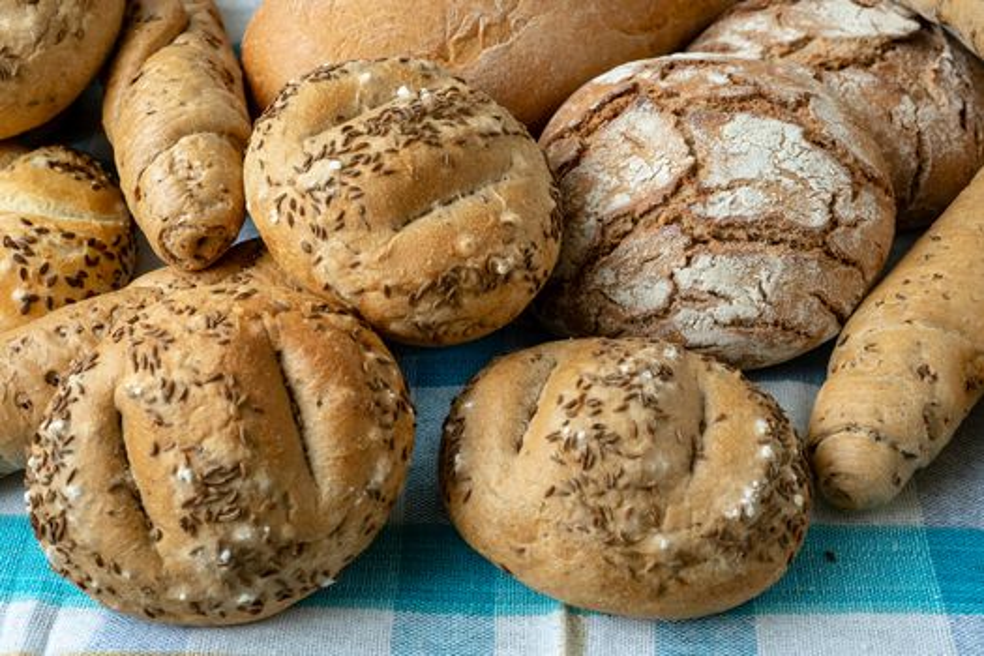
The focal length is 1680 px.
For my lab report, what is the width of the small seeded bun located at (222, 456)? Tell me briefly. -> The width across the small seeded bun located at (222, 456) works out to 100mm.
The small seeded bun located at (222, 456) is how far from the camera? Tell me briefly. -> From the lens, the small seeded bun located at (222, 456) is about 418mm away.
